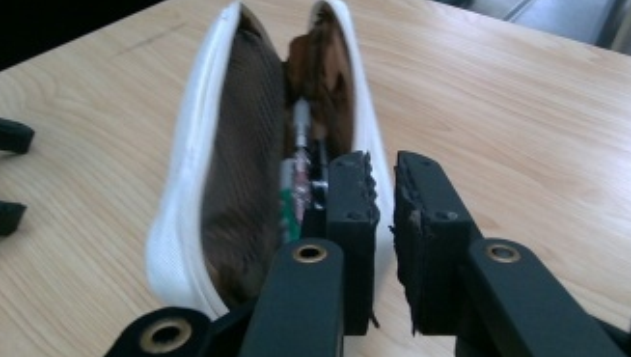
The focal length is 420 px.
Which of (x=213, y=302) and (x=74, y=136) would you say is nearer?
(x=213, y=302)

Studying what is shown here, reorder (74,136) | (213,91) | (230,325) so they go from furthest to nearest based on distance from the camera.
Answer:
1. (74,136)
2. (213,91)
3. (230,325)

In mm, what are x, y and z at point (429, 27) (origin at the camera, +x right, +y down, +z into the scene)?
(117, -155, 418)

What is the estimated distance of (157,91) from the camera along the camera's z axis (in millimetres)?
385

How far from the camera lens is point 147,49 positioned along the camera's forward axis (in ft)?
1.451

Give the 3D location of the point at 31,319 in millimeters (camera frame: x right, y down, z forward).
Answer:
(-156, 77, 245)

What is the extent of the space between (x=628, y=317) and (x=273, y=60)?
0.251 meters

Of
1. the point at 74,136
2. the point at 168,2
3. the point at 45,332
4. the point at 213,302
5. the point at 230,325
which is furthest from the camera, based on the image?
the point at 168,2

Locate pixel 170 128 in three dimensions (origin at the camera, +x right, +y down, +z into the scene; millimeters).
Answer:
(-116, -41, 347)

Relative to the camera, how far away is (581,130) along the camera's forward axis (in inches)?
11.66

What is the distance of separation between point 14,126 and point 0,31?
22.48 inches

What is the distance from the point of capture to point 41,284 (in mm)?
260

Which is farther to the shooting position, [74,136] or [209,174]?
[74,136]

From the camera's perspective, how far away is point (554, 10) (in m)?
1.682

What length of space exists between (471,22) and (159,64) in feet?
1.045

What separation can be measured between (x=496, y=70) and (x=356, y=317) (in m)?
0.338

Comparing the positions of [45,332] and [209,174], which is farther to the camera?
[45,332]

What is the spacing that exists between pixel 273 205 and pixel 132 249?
4.46 inches

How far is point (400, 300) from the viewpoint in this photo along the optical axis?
226mm

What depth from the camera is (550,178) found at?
269 mm

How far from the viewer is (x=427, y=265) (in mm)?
76

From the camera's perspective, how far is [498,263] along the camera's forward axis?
0.066 meters
